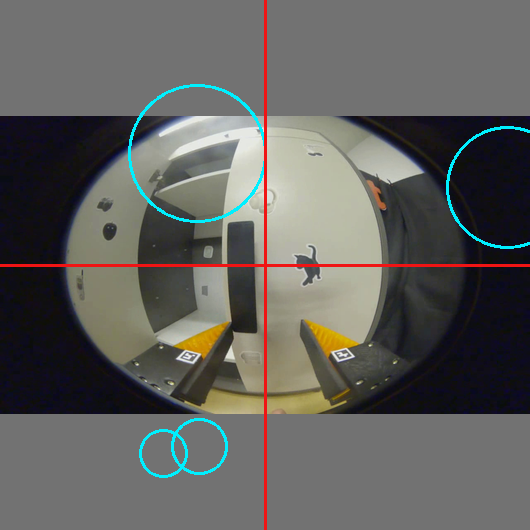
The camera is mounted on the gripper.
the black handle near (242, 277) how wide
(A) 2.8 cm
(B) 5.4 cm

A

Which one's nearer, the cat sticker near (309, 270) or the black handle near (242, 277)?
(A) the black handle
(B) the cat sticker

A

